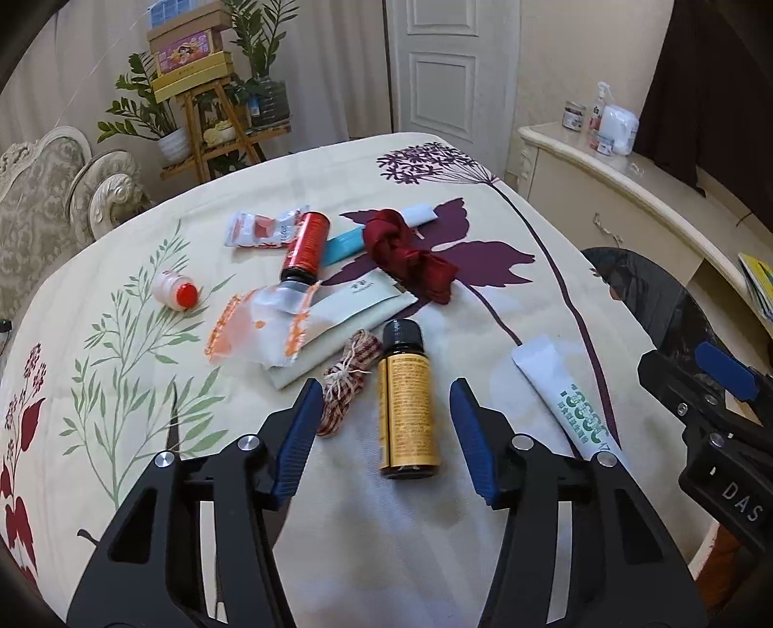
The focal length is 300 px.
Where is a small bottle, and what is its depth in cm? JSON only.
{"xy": [406, 430], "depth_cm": 10.0}
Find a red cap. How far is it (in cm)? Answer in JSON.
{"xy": [186, 295], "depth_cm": 17.2}
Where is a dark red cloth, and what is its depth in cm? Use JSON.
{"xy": [425, 273], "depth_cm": 16.2}
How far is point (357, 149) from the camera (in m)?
0.325
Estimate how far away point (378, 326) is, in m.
0.160
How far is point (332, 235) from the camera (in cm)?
21.7
